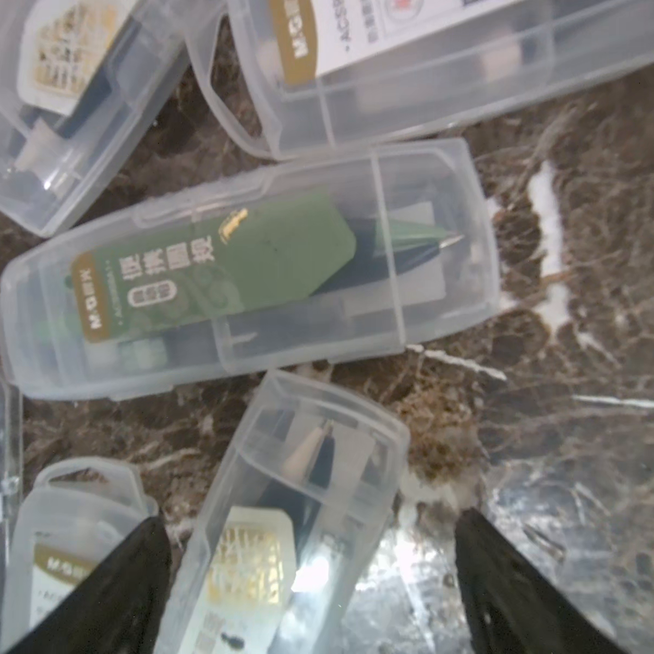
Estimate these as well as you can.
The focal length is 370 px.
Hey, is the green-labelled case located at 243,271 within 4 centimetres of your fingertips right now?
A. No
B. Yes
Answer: A
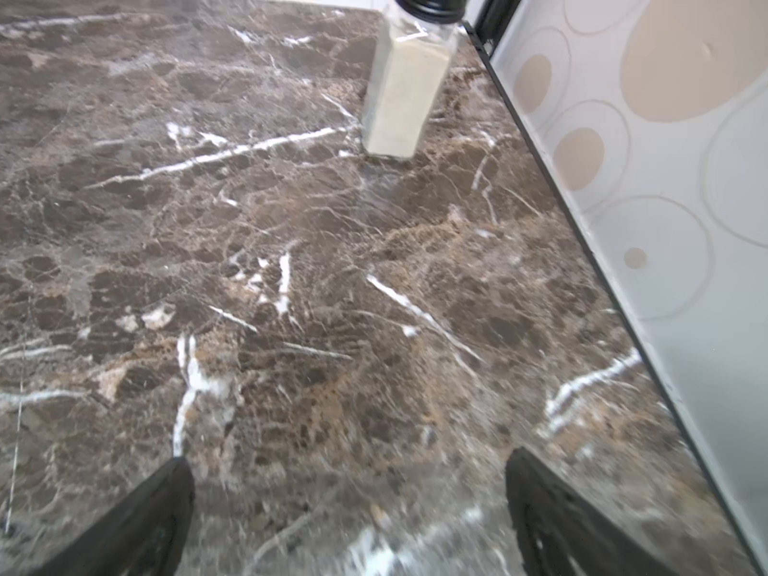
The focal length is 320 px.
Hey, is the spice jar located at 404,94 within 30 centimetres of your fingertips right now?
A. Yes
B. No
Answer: A
